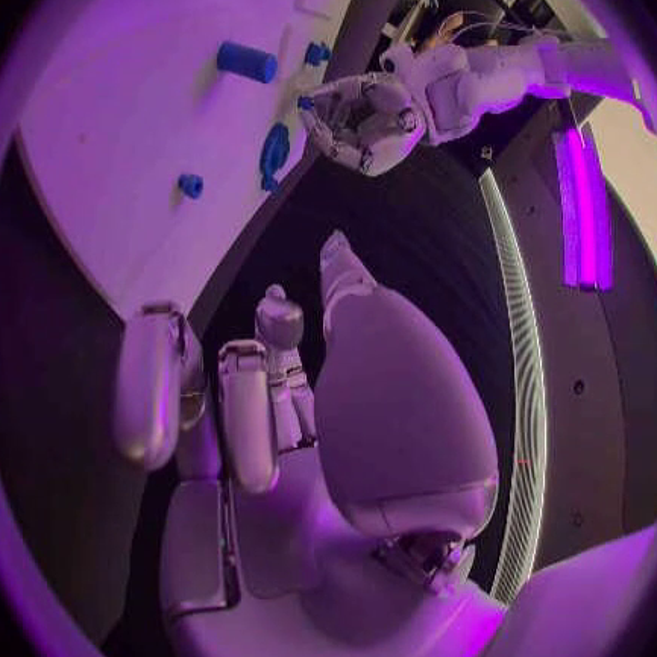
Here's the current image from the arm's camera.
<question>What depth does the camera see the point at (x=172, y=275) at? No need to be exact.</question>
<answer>16 cm</answer>
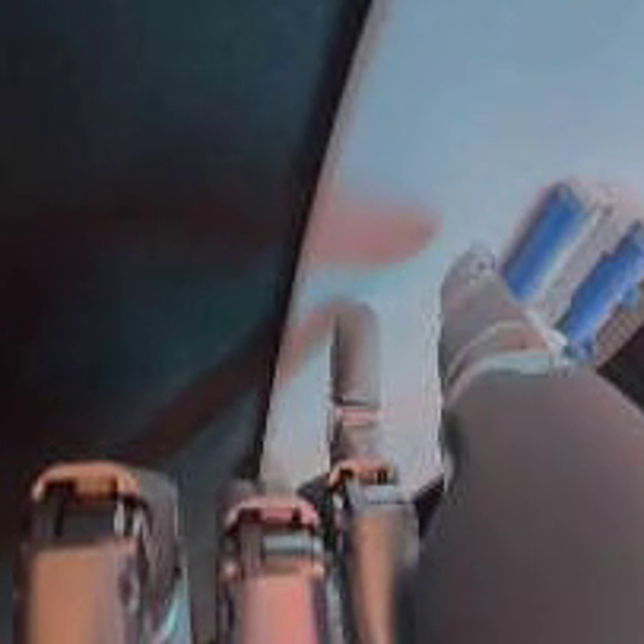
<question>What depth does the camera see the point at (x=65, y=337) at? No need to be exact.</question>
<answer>9 cm</answer>
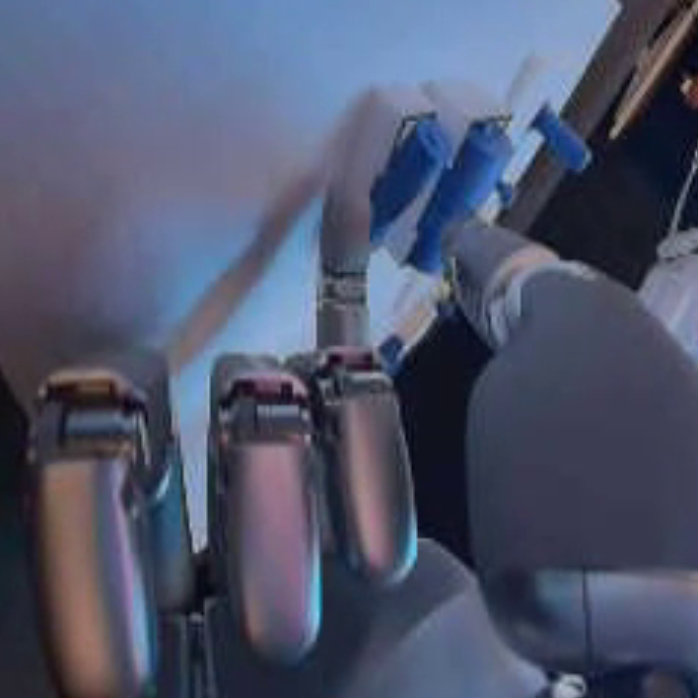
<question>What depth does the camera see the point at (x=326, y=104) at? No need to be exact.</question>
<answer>11 cm</answer>
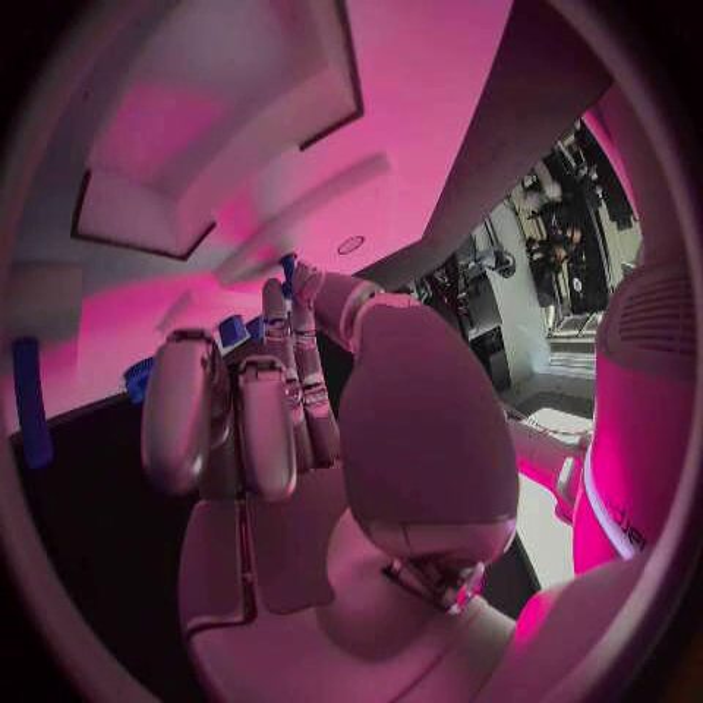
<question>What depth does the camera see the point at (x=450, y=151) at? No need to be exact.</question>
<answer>9 cm</answer>
